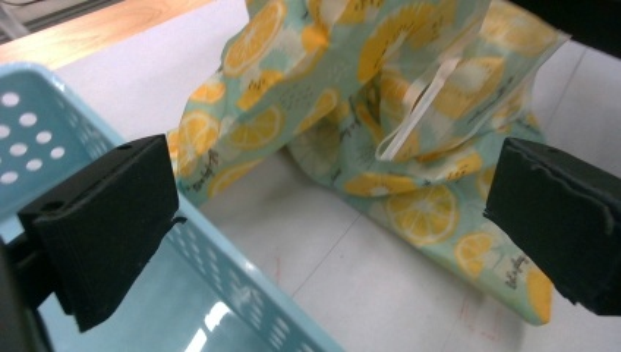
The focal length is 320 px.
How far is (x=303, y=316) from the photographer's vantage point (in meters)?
0.12

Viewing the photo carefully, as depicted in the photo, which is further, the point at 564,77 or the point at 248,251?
the point at 564,77

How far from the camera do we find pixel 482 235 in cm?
20.6

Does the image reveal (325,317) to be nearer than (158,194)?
No

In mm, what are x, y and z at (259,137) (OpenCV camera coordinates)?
(-28, -21, 175)

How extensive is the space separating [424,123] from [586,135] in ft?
0.89

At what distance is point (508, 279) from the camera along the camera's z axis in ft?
0.62

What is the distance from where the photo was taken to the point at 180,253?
20.1cm

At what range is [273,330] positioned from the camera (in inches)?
5.91

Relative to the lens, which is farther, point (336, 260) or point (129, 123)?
point (129, 123)

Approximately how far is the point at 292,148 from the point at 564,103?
329 millimetres

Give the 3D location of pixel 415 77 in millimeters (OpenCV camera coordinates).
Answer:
(57, -54, 173)

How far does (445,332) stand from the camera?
20.5 centimetres

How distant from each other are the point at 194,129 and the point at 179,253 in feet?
0.27

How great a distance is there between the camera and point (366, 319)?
0.668 ft

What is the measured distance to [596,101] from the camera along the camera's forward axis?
14.25 inches

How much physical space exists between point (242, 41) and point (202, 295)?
0.15 metres

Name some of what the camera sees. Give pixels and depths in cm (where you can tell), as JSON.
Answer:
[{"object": "basket wall", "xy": [220, 270]}, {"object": "cloth", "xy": [409, 147], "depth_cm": 17.9}]
